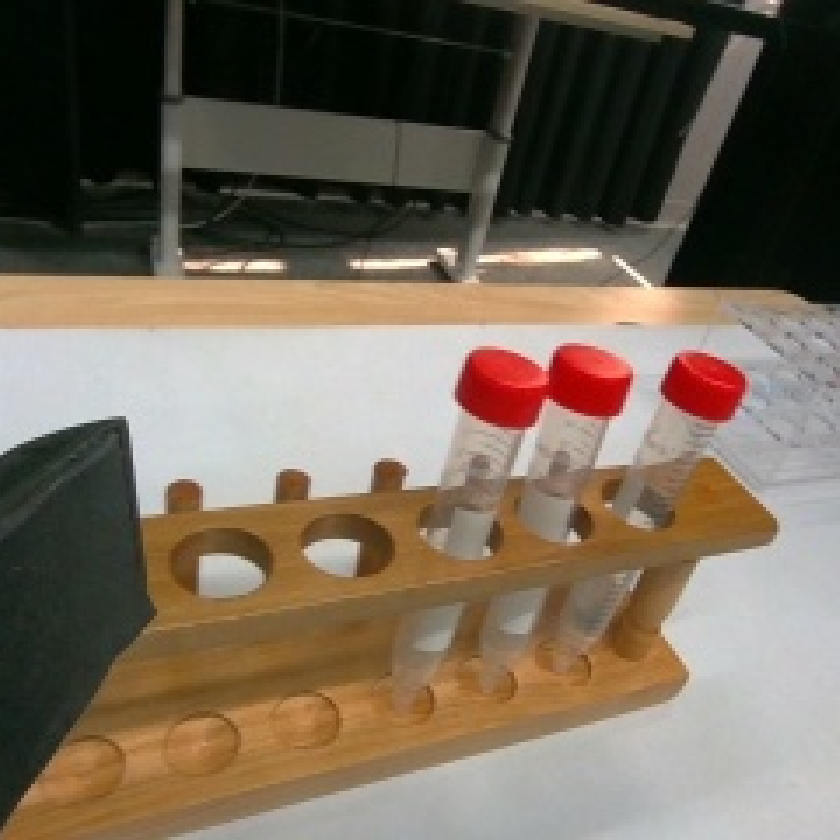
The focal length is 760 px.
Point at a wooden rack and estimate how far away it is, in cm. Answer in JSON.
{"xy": [243, 722], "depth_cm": 21.6}
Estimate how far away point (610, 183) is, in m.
2.619
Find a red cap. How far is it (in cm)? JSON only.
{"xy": [705, 379], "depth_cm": 19.8}
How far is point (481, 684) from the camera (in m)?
0.245
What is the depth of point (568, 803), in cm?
23.5
